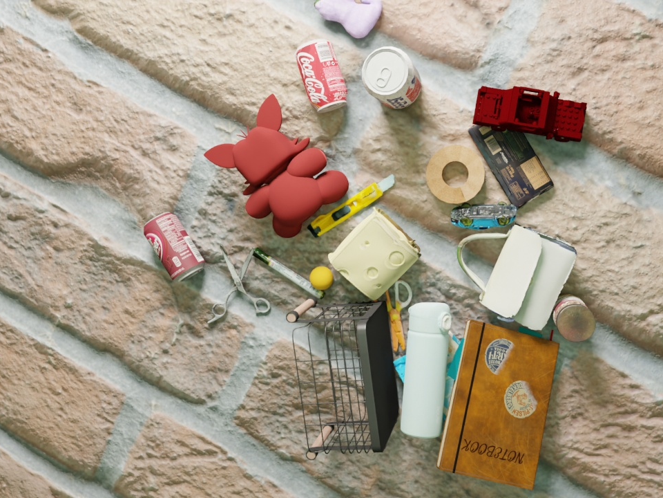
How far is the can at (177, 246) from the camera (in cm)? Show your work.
Edges: (155, 216), (192, 275)
Actual size parallel to the image plane: about 12.1 cm
Apparent size = sqrt((192 - 155)^2 + (275 - 216)^2) = 70 px
Focal length: about 630 px
Depth = focal length * actual size / apparent size = 630 * 12.1 / 70 = 108.9 cm
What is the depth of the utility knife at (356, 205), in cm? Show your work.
Edges: (310, 231), (394, 180)
Actual size parallel to the image plane: about 16.7 cm
Apparent size = sqrt((394 - 310)^2 + (231 - 180)^2) = 98 px
Depth = focal length * actual size / apparent size = 630 * 16.7 / 98 = 107.4 cm
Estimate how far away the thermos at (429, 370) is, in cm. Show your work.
Edges: (432, 302), (421, 438)
Actual size parallel to the image plane: about 21.5 cm
Apparent size = sqrt((432 - 421)^2 + (438 - 302)^2) = 136 px
Depth = focal length * actual size / apparent size = 630 * 21.5 / 136 = 99.6 cm
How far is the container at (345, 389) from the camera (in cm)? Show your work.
Edges: (337, 304), (355, 451)
Actual size parallel to the image plane: about 24.0 cm
Apparent size = sqrt((355 - 337)^2 + (451 - 304)^2) = 148 px
Depth = focal length * actual size / apparent size = 630 * 24.0 / 148 = 102.2 cm
